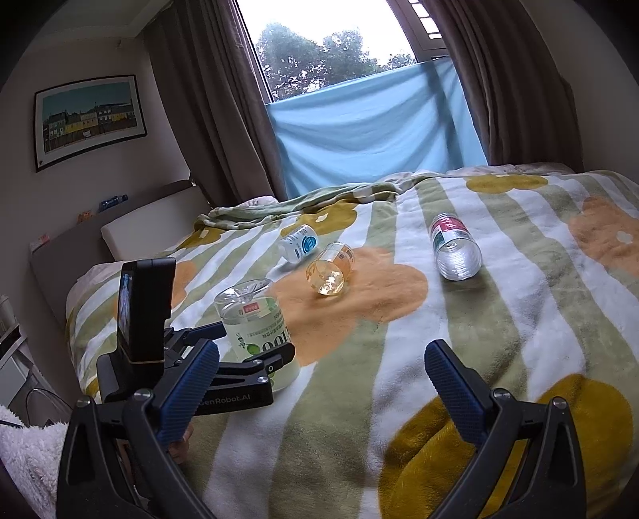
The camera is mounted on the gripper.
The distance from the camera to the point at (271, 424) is 0.194m.
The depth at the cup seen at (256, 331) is 0.218m.
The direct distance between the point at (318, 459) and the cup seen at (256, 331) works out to 0.127m.
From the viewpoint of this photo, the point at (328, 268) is 0.383m away.
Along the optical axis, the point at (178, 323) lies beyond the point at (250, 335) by 0.216m.
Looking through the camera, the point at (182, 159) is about 1.304m away.
